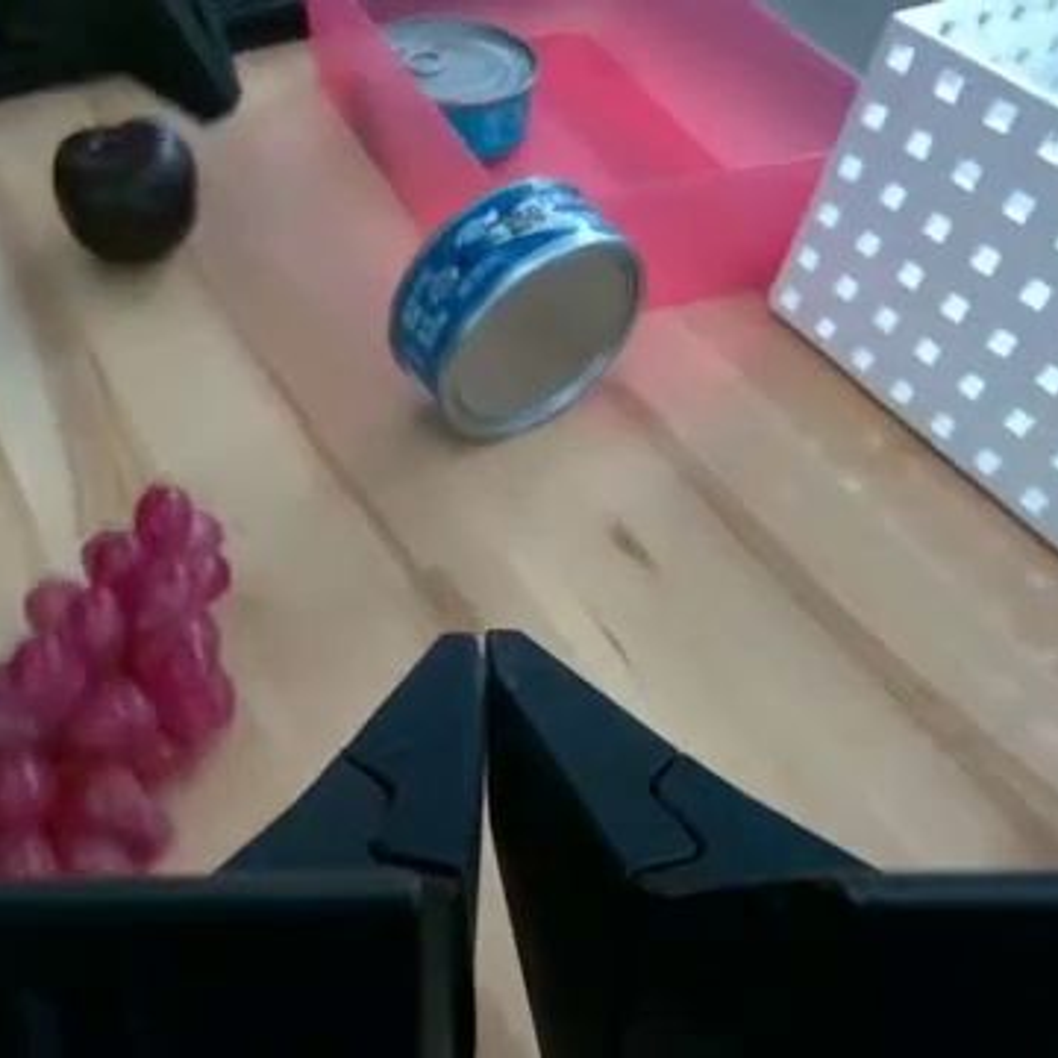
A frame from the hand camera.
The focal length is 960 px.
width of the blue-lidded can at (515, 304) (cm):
7.5
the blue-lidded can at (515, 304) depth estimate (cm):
29.4
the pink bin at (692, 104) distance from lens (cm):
49.6
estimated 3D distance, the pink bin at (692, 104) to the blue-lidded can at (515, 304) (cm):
27.7
